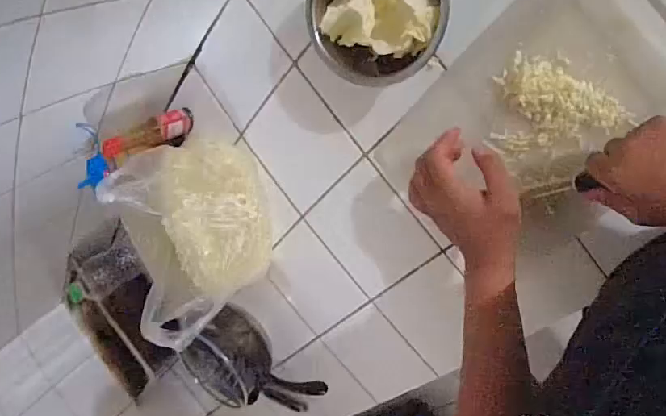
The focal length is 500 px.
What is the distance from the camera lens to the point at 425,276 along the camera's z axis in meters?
0.642

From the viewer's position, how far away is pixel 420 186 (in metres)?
0.516

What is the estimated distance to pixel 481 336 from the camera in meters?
0.474

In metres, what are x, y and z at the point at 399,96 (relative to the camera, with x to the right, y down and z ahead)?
(0.074, -0.130, 0.568)

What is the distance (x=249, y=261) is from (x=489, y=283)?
38.4cm

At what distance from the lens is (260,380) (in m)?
0.858

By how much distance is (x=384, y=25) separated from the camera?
1.606ft

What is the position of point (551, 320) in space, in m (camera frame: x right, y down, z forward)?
(0.253, 0.134, 0.532)

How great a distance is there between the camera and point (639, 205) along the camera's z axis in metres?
0.340

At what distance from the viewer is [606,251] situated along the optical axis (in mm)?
489

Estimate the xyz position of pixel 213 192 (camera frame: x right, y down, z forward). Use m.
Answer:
(-0.170, -0.023, 0.686)

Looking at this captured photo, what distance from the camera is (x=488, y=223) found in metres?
0.463

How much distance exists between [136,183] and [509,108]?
50.2cm

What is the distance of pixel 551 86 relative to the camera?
0.445m
